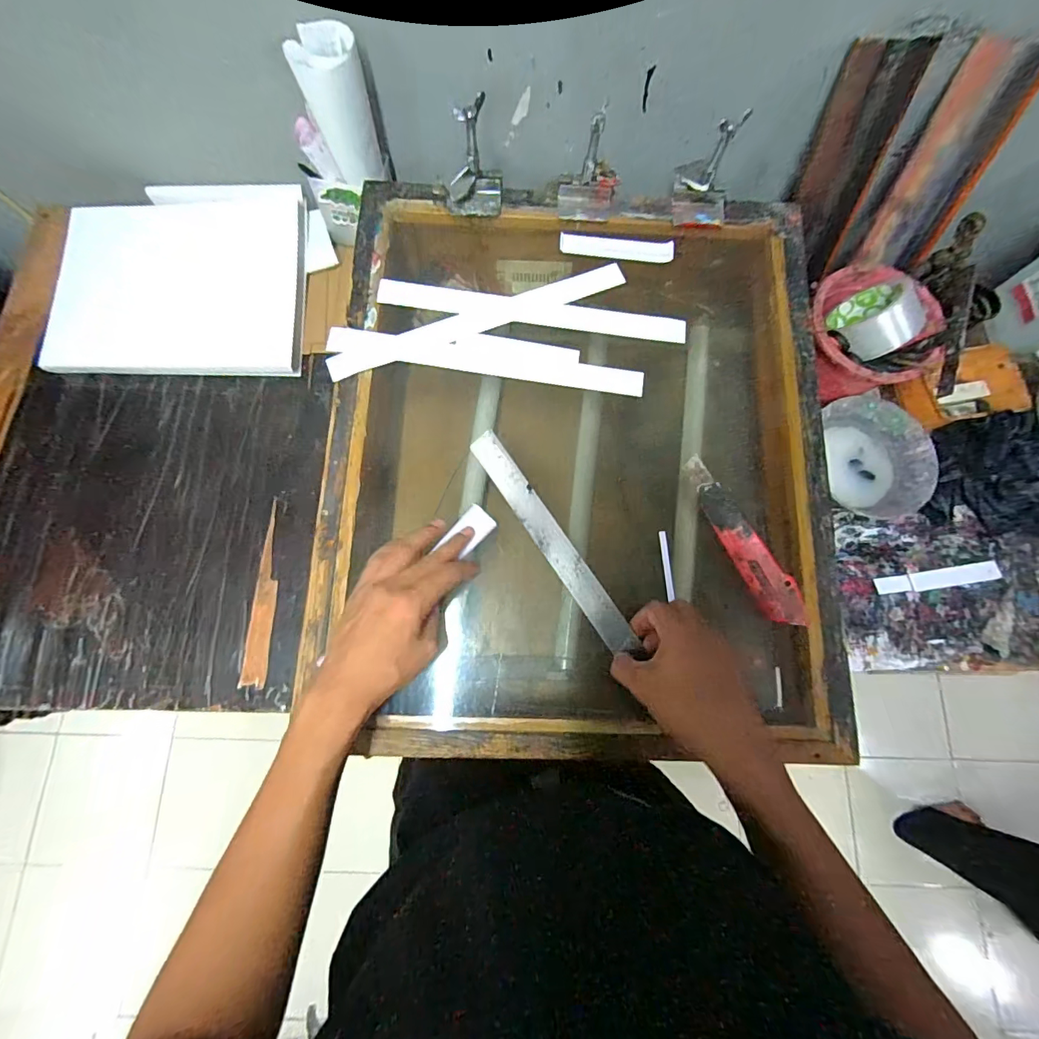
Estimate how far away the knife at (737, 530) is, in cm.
44.1
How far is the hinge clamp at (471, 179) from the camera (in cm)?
48.8
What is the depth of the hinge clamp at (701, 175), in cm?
49.4
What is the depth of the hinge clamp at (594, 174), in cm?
49.7
